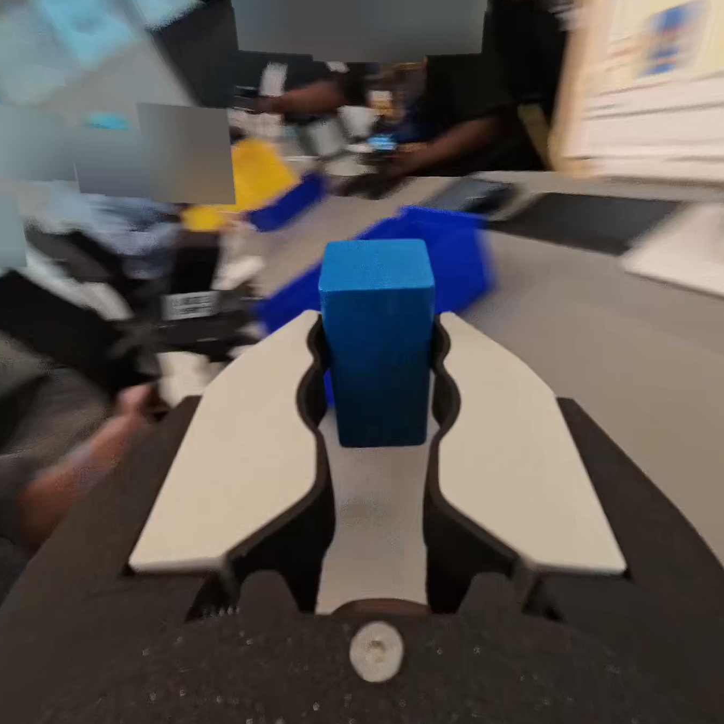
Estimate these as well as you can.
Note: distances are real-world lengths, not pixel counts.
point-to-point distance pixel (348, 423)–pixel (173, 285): 296 mm
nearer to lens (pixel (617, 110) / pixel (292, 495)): Pixel (292, 495)
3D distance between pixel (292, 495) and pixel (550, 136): 1702 mm
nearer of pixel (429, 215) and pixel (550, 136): Pixel (429, 215)
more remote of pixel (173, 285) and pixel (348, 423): Pixel (173, 285)
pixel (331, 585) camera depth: 356 mm
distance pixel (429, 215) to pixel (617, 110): 277 mm
